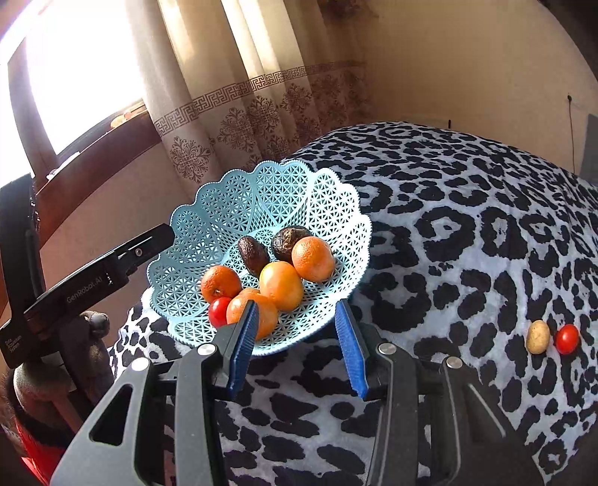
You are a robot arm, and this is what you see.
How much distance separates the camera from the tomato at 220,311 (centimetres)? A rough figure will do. From the lens, the tomato at 220,311 is about 17 centimetres away.
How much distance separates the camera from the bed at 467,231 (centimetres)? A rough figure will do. From the lens, the bed at 467,231 is about 20 centimetres away.
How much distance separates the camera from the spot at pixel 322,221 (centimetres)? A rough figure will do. From the lens, the spot at pixel 322,221 is about 24 centimetres away.
